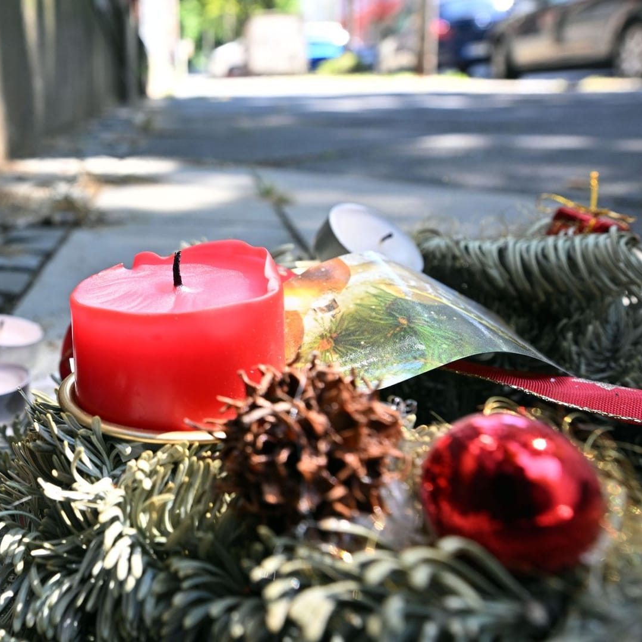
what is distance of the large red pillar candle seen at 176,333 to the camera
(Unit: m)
0.270 meters
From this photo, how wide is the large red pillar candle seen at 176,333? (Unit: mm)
57 millimeters
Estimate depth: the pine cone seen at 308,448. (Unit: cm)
23.4 centimeters
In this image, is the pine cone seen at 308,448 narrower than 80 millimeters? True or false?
true
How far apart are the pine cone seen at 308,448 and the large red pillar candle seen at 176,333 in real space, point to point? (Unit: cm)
5.1 centimeters
